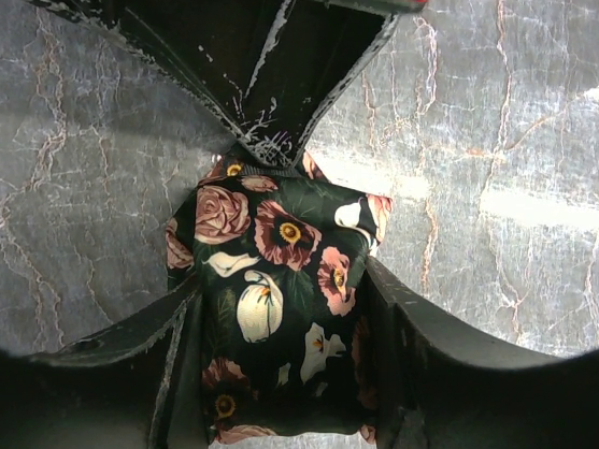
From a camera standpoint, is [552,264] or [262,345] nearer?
[262,345]

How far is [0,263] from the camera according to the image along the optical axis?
0.138 metres

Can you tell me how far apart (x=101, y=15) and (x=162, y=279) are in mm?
93

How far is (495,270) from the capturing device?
0.632 ft

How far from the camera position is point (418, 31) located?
0.589ft

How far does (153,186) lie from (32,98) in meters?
0.048

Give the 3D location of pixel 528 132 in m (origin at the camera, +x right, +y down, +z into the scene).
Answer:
(0.108, -0.043, 0.197)

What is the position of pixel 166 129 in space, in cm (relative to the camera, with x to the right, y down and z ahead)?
(-4.8, -3.4, 15.2)

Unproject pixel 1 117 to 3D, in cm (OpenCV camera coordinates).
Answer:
(-9.9, -3.5, 13.7)

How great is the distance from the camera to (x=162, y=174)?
152 millimetres

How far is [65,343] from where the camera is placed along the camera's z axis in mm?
144

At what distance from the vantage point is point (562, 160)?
0.203 metres

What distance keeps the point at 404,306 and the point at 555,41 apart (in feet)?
0.588

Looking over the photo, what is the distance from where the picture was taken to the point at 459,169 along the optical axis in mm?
187

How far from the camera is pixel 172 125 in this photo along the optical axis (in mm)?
152

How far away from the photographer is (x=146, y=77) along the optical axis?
0.150m

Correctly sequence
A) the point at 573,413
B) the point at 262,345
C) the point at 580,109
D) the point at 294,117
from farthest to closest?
the point at 580,109 → the point at 294,117 → the point at 262,345 → the point at 573,413

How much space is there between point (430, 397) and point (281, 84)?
0.087m

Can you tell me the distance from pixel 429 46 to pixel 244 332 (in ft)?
0.484

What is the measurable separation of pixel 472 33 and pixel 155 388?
192 millimetres

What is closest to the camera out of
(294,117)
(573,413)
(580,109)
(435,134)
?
(573,413)

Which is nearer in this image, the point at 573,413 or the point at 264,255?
the point at 573,413

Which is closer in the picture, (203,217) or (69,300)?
(203,217)
